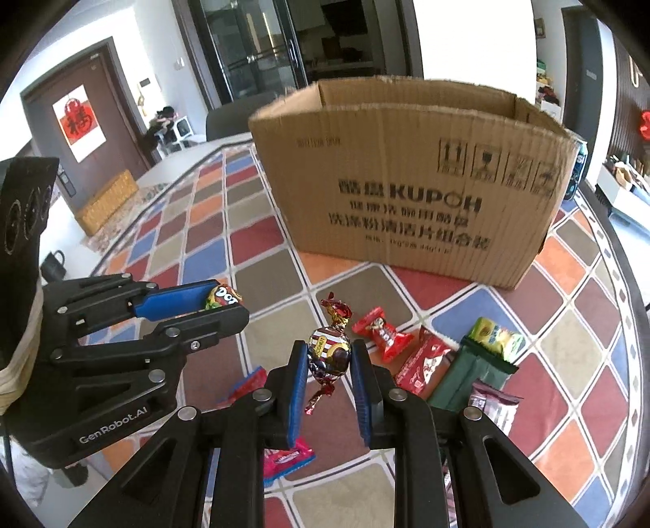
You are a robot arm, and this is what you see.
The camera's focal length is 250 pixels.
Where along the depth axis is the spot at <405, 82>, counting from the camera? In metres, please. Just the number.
0.193
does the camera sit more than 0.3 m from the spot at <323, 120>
No
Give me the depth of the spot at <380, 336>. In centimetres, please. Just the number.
17.4
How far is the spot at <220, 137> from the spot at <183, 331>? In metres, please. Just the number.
0.995
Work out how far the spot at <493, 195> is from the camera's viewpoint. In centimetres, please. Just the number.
12.8
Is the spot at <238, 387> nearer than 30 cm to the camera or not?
Yes
